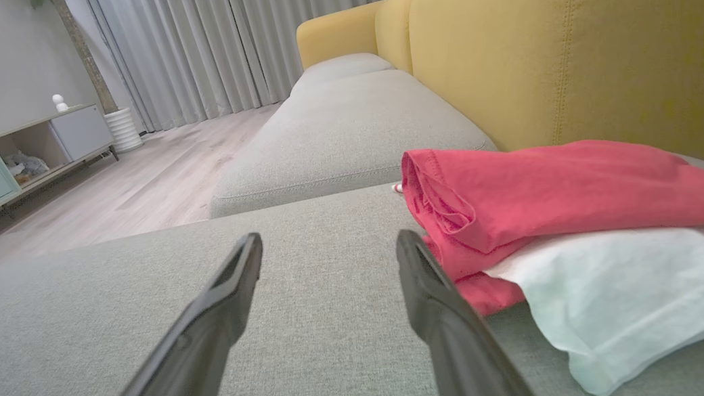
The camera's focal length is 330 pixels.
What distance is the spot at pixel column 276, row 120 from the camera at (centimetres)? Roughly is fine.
~98 cm
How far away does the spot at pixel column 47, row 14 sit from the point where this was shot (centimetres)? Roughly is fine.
~260 cm
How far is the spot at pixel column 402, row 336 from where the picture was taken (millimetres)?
~203 mm
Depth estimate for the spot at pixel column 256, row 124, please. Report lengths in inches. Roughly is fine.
~110 in
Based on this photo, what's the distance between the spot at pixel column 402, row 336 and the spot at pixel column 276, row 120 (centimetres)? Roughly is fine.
~88 cm
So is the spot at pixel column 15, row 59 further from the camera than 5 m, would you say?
No
